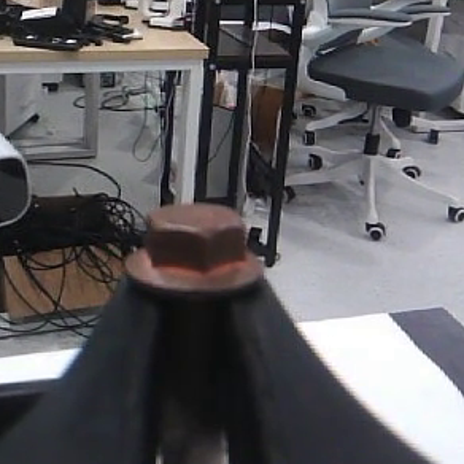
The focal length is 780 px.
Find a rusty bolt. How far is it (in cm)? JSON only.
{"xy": [196, 251], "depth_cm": 10.1}
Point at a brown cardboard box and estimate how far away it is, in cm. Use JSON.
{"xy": [69, 283], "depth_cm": 189.1}
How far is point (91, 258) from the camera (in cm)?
193.6
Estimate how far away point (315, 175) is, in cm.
281.1
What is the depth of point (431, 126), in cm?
344.7
